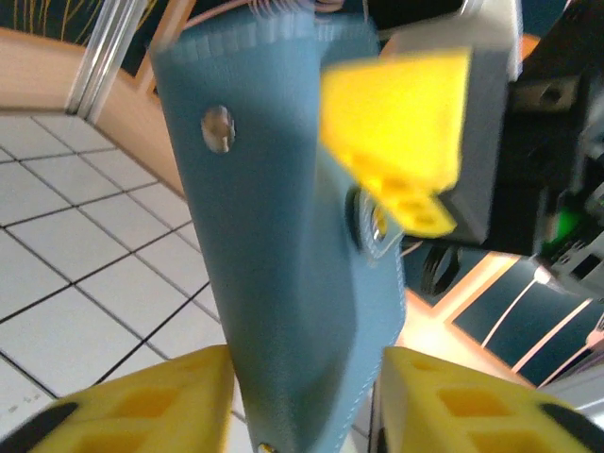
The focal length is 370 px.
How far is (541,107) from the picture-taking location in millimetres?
130

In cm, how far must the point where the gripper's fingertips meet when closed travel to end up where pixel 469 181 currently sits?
6.3

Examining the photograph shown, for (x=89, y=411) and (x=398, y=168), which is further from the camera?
(x=398, y=168)

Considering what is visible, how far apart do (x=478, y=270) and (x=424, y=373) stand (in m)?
0.640

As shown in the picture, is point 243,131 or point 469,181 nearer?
point 243,131

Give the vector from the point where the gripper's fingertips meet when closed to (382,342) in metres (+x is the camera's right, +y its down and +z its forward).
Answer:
(0.025, 0.003, 0.027)

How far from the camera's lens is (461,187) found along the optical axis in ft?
0.308

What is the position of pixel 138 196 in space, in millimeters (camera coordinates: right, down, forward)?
(-262, -52, 602)

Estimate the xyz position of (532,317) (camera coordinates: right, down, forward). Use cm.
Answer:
(40.6, 15.6, 64.6)

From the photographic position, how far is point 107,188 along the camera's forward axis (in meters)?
0.570

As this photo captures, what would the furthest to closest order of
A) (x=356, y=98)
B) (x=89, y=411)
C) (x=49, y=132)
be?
(x=49, y=132) → (x=356, y=98) → (x=89, y=411)

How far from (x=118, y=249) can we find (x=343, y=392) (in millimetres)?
458

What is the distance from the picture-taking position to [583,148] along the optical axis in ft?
0.410

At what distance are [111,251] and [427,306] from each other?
53.2cm

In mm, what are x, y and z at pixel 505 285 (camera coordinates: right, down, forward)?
(356, 99, 643)

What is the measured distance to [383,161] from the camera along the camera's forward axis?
0.287ft

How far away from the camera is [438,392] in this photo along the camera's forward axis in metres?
0.069

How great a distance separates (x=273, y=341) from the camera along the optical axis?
0.081 metres

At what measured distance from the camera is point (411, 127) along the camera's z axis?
3.41 inches

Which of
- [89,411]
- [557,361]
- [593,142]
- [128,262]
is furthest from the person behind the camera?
[557,361]

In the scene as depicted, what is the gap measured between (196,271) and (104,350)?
0.193 m

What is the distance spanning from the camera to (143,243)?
0.522m

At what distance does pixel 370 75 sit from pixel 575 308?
0.725 meters

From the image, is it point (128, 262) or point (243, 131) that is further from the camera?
point (128, 262)

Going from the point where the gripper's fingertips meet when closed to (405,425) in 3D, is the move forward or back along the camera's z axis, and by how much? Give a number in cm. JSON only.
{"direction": "back", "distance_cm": 1.9}

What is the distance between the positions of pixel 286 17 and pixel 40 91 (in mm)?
748

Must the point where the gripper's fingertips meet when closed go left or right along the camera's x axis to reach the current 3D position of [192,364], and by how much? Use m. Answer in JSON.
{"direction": "left", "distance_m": 0.025}
